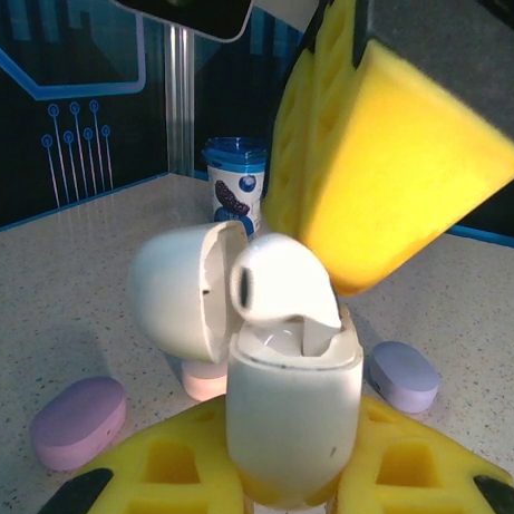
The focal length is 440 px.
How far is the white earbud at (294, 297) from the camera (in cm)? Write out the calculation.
Real span: about 1.8 cm
Edge pixels: (238, 258), (339, 329)
Span in the image = sqrt((339 - 238)^2 + (329 - 258)^2) = 123 px
Distance = focal length * real span / span in the image = 440 * 1.8 / 123 = 6.4 cm
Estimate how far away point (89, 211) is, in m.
0.609
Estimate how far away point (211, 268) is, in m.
0.063
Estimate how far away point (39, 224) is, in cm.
55.5
